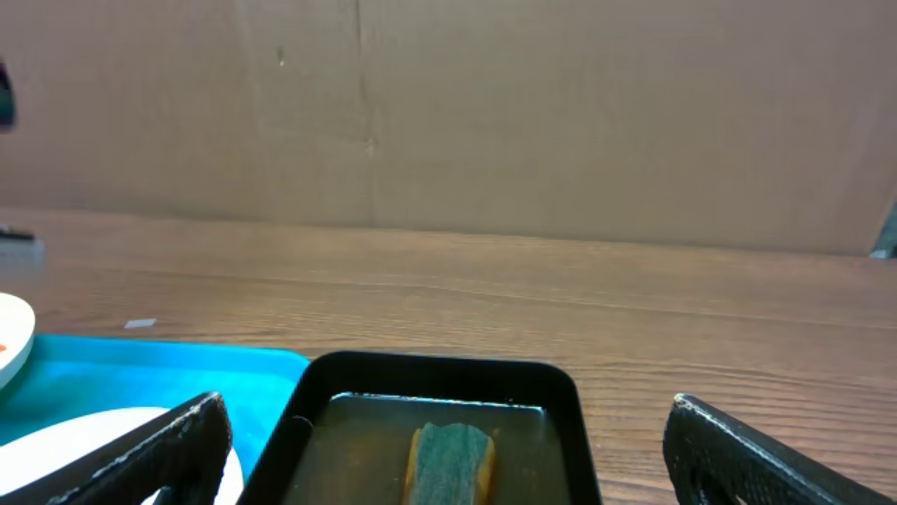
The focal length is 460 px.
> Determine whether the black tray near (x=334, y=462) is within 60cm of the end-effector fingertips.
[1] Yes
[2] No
1
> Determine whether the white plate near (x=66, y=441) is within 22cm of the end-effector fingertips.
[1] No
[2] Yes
1
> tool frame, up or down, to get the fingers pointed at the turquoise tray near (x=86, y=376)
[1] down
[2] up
1
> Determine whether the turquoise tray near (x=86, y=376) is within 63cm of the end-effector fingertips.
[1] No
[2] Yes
2
